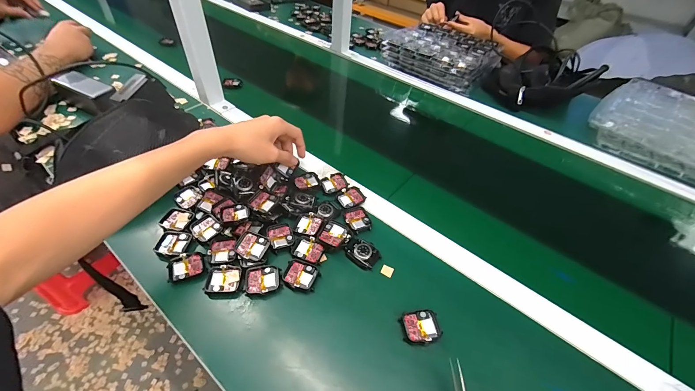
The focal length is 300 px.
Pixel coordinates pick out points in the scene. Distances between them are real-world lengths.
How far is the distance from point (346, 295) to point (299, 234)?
0.11 meters

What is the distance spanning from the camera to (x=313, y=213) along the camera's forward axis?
47.1 cm

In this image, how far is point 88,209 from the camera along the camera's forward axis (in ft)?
0.99

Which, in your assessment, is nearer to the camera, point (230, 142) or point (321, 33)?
point (230, 142)

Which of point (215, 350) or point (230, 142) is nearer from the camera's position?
point (215, 350)

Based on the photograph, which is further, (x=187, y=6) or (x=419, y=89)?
(x=419, y=89)

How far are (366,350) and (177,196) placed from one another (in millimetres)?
367

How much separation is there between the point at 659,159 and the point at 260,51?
1587 millimetres

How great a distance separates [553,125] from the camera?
0.80 m

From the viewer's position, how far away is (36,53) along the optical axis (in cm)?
64.7

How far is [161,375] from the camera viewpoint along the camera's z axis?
3.133 ft

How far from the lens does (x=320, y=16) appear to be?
113.4 centimetres

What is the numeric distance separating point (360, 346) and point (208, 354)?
17.8cm

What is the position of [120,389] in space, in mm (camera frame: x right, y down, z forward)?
(-691, 589, 926)

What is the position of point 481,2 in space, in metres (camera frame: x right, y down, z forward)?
(0.502, -0.721, 1.136)

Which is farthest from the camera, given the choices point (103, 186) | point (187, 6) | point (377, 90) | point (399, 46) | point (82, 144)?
point (377, 90)

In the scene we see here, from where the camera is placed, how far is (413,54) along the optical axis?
829mm

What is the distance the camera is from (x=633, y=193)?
25.69 inches

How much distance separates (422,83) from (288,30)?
0.53m

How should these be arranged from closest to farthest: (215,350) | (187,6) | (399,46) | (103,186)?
1. (103,186)
2. (215,350)
3. (187,6)
4. (399,46)

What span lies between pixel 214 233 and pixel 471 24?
1.03 m

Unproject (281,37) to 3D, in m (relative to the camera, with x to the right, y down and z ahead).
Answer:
(-0.319, -0.768, 1.482)

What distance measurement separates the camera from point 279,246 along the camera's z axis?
43.3 cm
